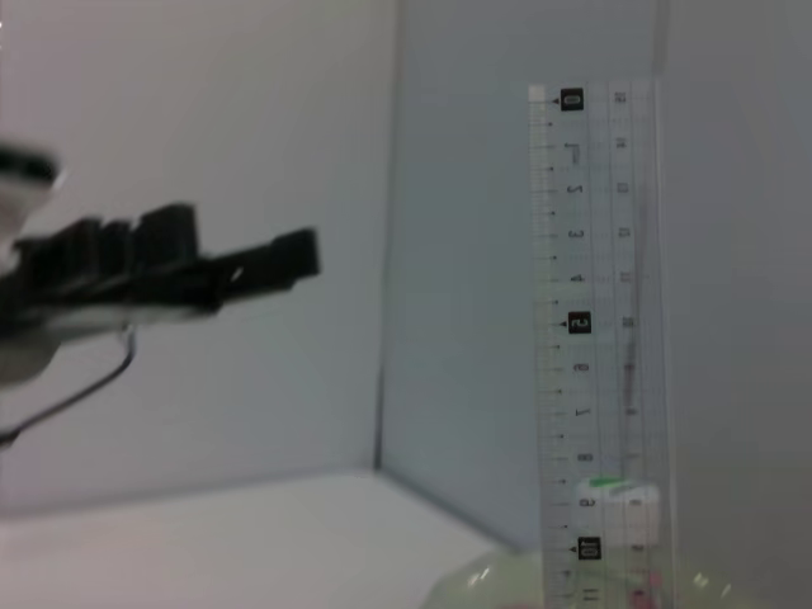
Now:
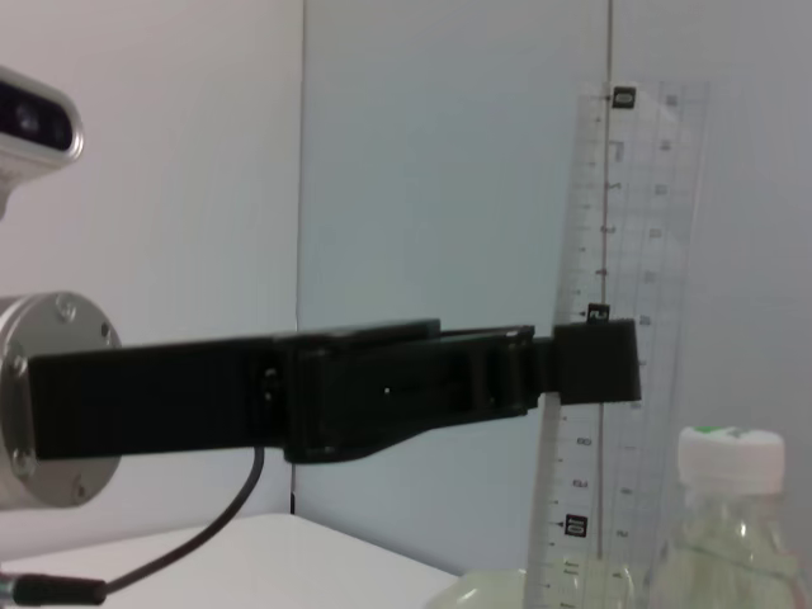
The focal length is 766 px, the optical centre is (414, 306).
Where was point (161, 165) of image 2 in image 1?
[237, 190]
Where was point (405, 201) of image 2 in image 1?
[449, 221]
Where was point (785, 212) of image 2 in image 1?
[766, 261]
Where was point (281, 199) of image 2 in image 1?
[346, 213]
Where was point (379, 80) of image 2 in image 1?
[429, 106]
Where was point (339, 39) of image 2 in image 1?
[397, 65]
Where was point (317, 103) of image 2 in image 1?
[379, 123]
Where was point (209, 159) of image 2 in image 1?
[280, 181]
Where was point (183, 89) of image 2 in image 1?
[255, 120]
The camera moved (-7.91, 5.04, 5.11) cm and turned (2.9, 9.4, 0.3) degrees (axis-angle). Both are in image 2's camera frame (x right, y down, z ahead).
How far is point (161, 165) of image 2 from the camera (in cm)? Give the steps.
Same point in image 1: (237, 190)
Lens distortion: small
Corrected for the turn = (237, 190) rotated by (-2.9, -9.4, -0.3) degrees = (99, 226)
Disparity in x = 99 − 161 = -62 px
Pixels from centre = 99 − 414 = -315 px
Depth = (focal length × move right − pixels from centre × move ahead) / disparity = (766 × (-7.91) − (-315) × 5.11) / (-62) = (-6059.06 − (-1609.65)) / (-62) = -4449.41 / (-62) = 71.8 cm
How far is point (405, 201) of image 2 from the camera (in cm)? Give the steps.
Same point in image 1: (449, 221)
Lens distortion: small
Corrected for the turn = (449, 221) rotated by (-2.9, -9.4, -0.3) degrees = (323, 260)
Disparity in x = 323 − 405 = -82 px
Pixels from centre = 323 − 414 = -91 px
Depth = (focal length × move right − pixels from centre × move ahead) / disparity = (766 × (-7.91) − (-91) × 5.11) / (-82) = (-6059.06 − (-465.01)) / (-82) = -5594.05 / (-82) = 68.2 cm
